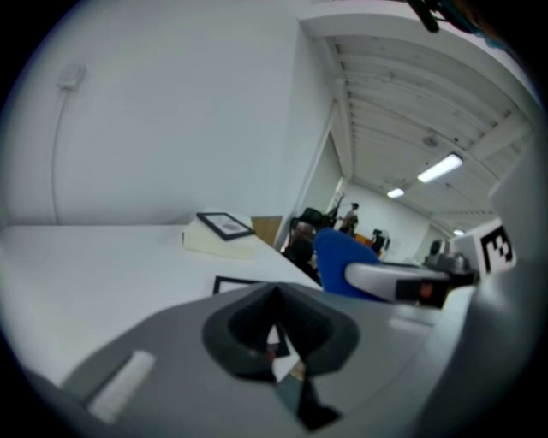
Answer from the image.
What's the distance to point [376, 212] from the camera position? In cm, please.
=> 382.9
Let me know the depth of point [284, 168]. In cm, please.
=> 109.5
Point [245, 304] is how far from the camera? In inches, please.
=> 2.6
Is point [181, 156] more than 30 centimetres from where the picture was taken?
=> Yes
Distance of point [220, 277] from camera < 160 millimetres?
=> No
